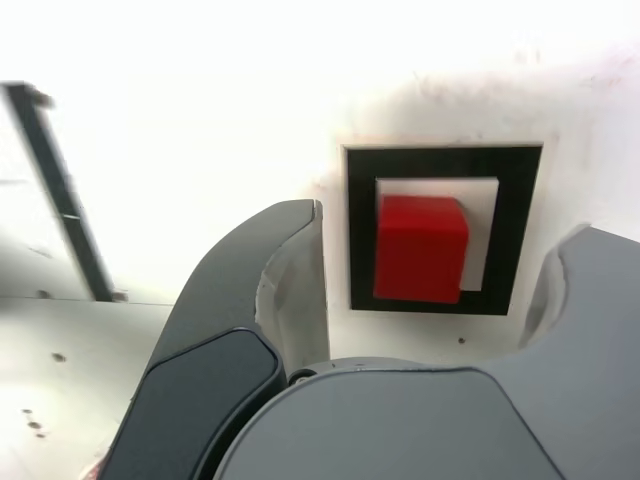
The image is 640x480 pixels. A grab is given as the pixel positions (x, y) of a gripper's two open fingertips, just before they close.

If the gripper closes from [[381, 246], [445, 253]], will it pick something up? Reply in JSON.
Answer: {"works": false, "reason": "too_narrow"}

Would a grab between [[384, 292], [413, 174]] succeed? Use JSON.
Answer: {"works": true}

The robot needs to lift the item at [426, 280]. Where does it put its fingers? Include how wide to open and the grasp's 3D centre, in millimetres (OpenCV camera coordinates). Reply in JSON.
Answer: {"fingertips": [[355, 235], [474, 242]], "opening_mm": 64, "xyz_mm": [53, -1, 214]}

